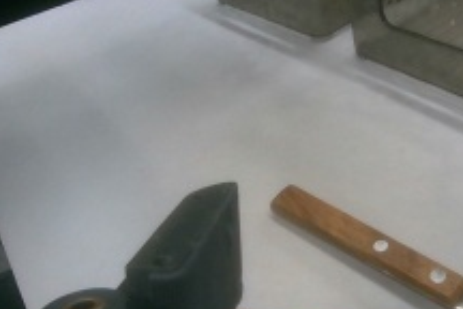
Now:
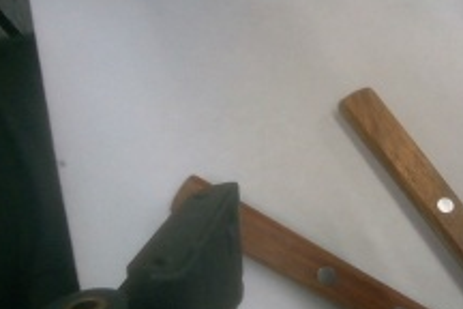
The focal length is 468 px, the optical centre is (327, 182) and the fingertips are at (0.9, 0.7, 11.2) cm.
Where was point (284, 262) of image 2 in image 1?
out of view
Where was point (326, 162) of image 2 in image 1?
[274, 254]
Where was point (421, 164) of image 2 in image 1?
[350, 223]
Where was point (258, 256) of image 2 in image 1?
out of view
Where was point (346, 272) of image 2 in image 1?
out of view
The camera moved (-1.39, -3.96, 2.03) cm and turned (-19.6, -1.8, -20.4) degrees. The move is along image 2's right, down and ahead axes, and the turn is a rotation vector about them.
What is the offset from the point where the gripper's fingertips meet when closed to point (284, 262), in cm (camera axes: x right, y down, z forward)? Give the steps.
In image 1: out of view, so can't triangulate
Depth by eye ≈ 15.8 cm
Right of the camera = (x − centre x) × depth ÷ focal length = (284 − 327) × 15.8 ÷ 468 = -1.5 cm
Down from the camera = (y − centre y) × depth ÷ focal length = (262 − 182) × 15.8 ÷ 468 = 2.7 cm
Offset = (right, down, depth) − fingertips = (-1.5, 2.7, 15.8) − (0.9, 0.7, 11.2) = (-2.4, 2.0, 4.6) cm
Between the fingers? no
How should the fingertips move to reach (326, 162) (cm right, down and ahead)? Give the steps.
In image 1: (274, 254)
Lens distortion: small
With the camera's turn undone = (274, 254) rotated by (19.6, 1.8, 20.4) degrees = (295, 75)
Shift in y = 75 − 162 = -87 px
Pixels from centre = 75 − 182 = -107 px
Depth = (focal length × move down − pixels from centre × move ahead) ÷ shift = (468 × (-3.96) − (-107) × 2.03) ÷ (-87) = (-1853.28 − (-217.21)) ÷ (-87) = -1636.07 ÷ (-87) = 18.8 cm
Right of the camera = (x − centre x) × depth ÷ focal length = (326 − 327) × 18.8 ÷ 468 = 0.0 cm
Down from the camera = (y − centre y) × depth ÷ focal length = (162 − 182) × 18.8 ÷ 468 = -0.8 cm
Offset = (right, down, depth) − fingertips = (0.0, -0.8, 18.8) − (0.9, 0.7, 11.2) = (-0.9, -1.5, 7.6) cm
Between the fingers? no
